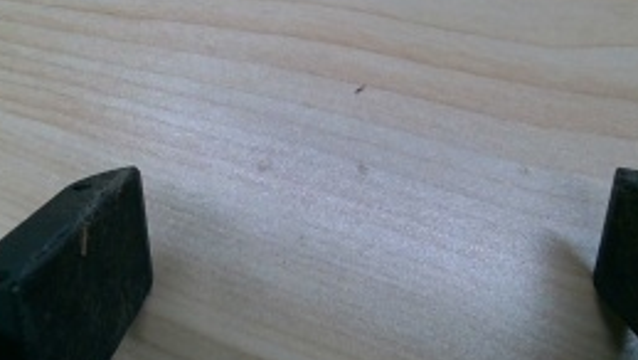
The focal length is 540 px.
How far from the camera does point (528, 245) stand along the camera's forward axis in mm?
102

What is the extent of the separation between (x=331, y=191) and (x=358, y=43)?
3.9 cm

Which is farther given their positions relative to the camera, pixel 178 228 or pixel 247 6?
pixel 247 6

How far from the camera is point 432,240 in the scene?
0.103 meters

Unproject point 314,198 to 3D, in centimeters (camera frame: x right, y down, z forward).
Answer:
(-0.1, 0.4, 10.7)

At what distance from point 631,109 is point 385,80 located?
54mm

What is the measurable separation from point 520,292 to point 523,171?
26 millimetres

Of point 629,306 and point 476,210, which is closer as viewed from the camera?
point 629,306

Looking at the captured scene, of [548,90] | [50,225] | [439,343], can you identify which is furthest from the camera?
[548,90]

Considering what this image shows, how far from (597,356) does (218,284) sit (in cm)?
6.9

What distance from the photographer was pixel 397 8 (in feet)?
0.424

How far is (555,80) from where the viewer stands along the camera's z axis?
0.391 feet

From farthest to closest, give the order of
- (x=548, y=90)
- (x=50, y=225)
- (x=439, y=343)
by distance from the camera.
1. (x=548, y=90)
2. (x=439, y=343)
3. (x=50, y=225)

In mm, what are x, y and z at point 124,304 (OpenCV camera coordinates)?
(-29, 19, 81)

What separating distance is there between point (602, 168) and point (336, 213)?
5.6cm

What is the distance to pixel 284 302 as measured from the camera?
98 millimetres

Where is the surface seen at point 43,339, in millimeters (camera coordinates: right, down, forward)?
(-31, 18, 61)

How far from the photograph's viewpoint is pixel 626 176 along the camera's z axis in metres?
0.083

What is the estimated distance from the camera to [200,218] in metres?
0.106

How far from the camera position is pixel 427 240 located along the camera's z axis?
0.103 m

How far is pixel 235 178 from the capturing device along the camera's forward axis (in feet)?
0.360

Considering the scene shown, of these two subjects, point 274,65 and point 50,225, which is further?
point 274,65

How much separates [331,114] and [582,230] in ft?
0.183
